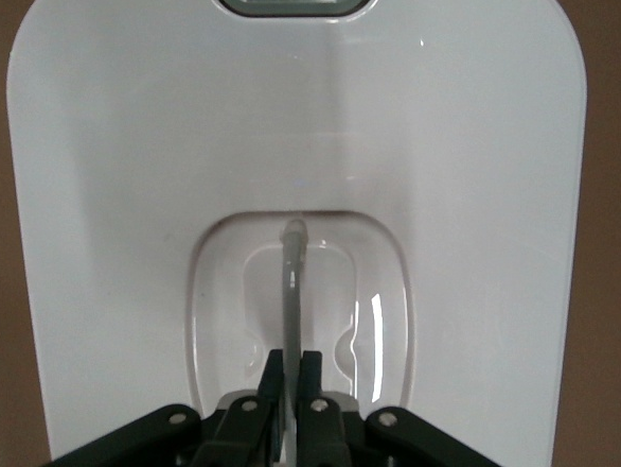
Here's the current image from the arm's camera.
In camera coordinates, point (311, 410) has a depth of 12 cm.
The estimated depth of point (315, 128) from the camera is 16 cm.
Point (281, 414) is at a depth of 14 cm.
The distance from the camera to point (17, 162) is 17 cm.
